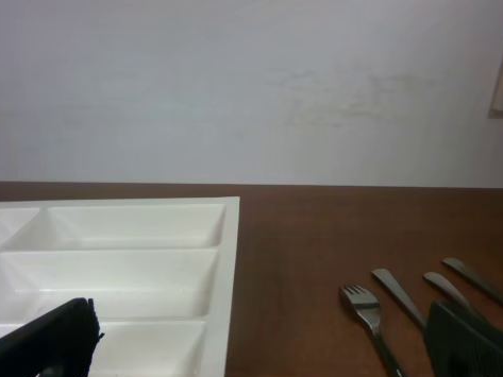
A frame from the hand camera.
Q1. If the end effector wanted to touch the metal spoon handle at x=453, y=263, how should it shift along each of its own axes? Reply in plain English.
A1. The fingertips will meet the metal spoon handle at x=453, y=263 after a gripper-frame move of 23.5 cm to the right, 18.2 cm down and 27.0 cm forward.

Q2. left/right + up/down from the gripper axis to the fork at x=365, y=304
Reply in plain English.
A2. The sideways and vertical offset from the gripper's axis to the fork at x=365, y=304 is 10.9 cm to the right and 18.1 cm down.

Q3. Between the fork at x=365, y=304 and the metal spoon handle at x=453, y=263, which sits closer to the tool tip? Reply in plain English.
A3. Considering the fork at x=365, y=304 and the metal spoon handle at x=453, y=263, the one nearest the gripper tips turns out to be the fork.

